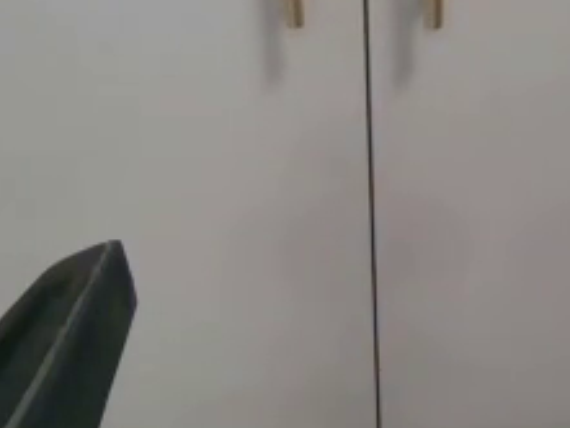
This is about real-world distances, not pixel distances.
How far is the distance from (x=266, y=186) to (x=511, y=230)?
0.180 meters

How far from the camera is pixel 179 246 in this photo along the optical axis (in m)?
0.640

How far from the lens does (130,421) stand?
29.35 inches

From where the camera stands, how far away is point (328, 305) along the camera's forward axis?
25.76 inches

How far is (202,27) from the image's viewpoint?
0.549m

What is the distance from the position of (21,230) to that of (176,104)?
0.544ft

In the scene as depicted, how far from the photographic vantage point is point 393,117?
0.564 metres

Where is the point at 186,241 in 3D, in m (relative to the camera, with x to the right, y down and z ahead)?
(-0.072, 0.022, 0.638)

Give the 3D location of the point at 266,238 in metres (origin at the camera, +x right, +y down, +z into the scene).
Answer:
(-0.012, 0.020, 0.629)

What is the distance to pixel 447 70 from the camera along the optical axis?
21.38 inches

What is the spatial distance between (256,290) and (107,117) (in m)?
0.170

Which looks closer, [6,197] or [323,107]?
[323,107]

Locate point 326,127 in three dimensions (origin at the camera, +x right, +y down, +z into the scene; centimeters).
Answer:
(2.9, -5.7, 57.5)

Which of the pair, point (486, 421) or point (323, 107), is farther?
point (486, 421)

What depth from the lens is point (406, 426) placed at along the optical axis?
0.717 metres

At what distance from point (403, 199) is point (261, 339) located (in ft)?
0.572

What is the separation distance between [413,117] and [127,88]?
0.625 feet

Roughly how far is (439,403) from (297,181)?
0.801 ft

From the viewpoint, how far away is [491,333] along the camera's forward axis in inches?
25.65

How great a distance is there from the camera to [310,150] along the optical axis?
58.6 cm
